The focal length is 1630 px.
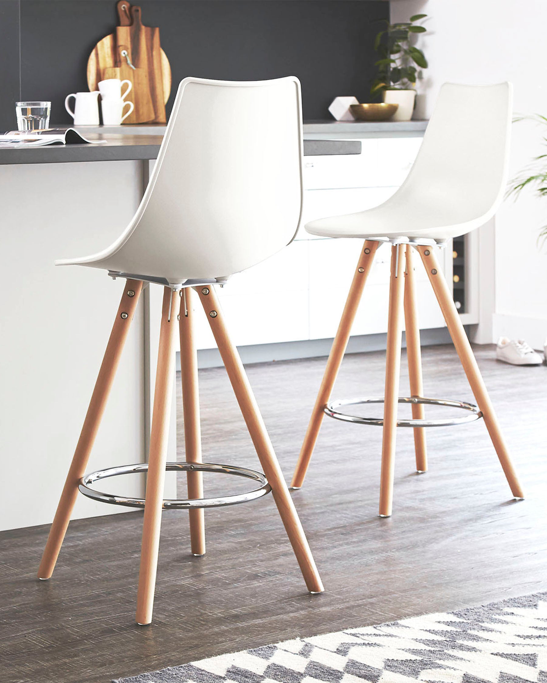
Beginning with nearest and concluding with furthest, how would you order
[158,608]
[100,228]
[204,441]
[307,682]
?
1. [307,682]
2. [158,608]
3. [100,228]
4. [204,441]

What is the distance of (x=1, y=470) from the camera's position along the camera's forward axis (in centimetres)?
401

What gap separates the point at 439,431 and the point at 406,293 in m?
1.26

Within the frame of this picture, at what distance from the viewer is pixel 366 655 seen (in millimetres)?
2900

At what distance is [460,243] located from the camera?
8243 mm

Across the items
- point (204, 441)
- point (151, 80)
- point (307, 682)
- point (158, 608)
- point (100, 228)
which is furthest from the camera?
point (151, 80)

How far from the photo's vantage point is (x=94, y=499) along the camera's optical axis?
10.6 feet

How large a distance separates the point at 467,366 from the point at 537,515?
450 millimetres

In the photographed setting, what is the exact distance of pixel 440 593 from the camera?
3386 millimetres

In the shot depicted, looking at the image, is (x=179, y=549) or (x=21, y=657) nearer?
(x=21, y=657)

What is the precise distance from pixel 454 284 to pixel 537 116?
1.02 meters

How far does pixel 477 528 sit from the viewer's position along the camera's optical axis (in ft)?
13.3

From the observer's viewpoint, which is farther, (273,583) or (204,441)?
(204,441)

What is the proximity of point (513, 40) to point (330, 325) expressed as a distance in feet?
5.33

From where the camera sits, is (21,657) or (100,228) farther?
(100,228)

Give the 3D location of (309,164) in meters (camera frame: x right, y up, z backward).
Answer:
(0.16, 0.80, -7.33)

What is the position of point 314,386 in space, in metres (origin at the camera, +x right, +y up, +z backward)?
(0.17, -0.19, -6.80)

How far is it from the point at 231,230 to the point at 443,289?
1.36 metres

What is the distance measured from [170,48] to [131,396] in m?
4.23

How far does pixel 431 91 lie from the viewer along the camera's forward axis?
8.45 meters

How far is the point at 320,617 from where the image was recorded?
10.5 ft

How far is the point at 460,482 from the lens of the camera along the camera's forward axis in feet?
15.4

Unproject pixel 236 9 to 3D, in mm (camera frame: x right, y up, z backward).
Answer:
(-188, 1708, -8362)
